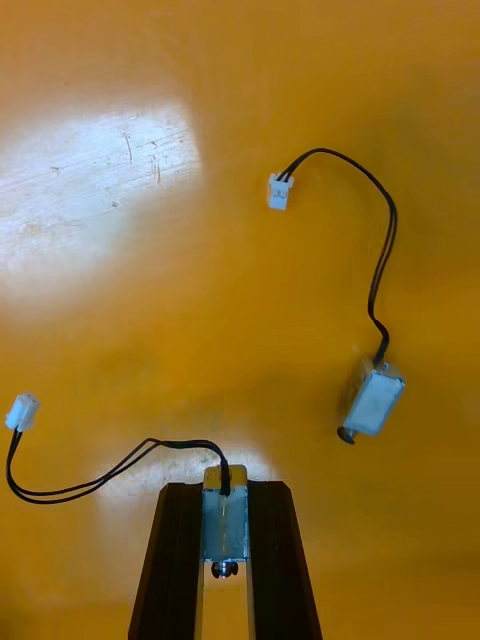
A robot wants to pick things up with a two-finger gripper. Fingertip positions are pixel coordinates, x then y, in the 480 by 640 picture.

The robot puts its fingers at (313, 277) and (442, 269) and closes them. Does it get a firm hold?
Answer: No

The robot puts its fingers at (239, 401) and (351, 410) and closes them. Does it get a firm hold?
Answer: No

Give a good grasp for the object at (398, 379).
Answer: [[316, 357], [428, 375]]

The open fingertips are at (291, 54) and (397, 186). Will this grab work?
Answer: No

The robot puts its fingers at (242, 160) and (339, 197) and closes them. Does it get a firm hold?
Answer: Yes

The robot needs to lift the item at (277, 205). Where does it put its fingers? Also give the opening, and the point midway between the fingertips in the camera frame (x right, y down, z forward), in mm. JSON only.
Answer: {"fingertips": [[197, 127], [370, 234]], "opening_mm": 55, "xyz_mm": [15, -34, 105]}

